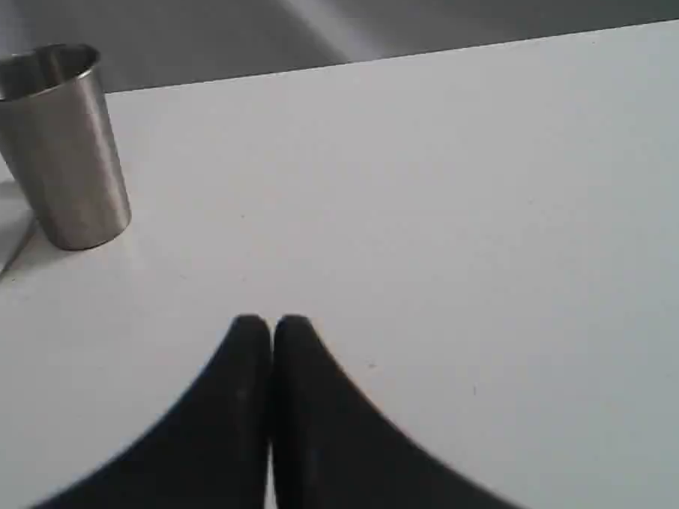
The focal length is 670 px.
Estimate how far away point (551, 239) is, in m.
0.41
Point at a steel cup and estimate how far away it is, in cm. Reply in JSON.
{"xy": [50, 142], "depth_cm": 41.2}
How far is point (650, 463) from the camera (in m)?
0.28
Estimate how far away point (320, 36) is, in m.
1.19
